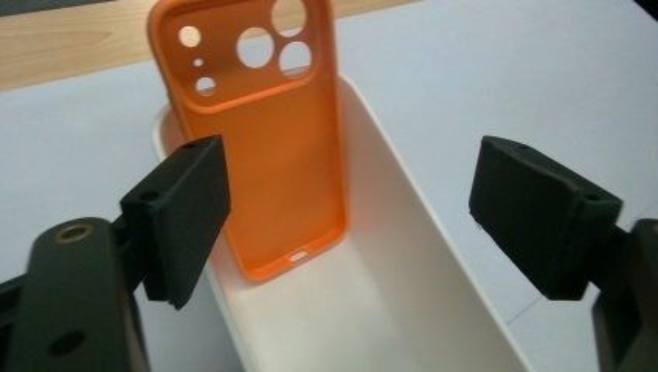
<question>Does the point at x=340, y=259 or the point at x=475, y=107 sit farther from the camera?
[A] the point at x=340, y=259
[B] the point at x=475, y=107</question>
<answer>B</answer>
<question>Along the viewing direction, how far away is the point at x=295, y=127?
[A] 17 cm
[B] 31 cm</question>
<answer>A</answer>
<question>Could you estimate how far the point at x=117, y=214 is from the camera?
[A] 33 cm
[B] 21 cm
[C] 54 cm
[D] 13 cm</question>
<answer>B</answer>
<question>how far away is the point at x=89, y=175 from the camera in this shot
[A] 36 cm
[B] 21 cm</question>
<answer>B</answer>
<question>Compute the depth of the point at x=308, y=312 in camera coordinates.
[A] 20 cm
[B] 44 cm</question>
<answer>A</answer>
